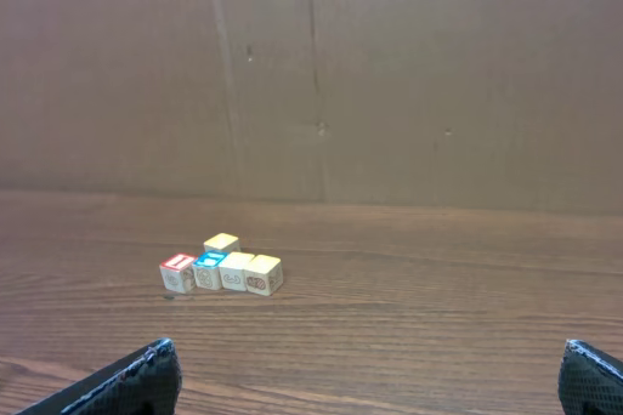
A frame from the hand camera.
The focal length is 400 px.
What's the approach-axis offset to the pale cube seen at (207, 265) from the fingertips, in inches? Approx. 11.6 in.
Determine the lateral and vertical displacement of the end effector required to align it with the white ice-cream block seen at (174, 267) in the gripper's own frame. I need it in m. Go 0.211 m left and 0.156 m down.
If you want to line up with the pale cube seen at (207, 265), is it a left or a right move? Left, no doubt.
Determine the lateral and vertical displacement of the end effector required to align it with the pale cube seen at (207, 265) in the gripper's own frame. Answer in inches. Go 6.9 in left and 6.1 in down.
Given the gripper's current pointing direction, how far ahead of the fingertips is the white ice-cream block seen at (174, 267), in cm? It's 29.1 cm.
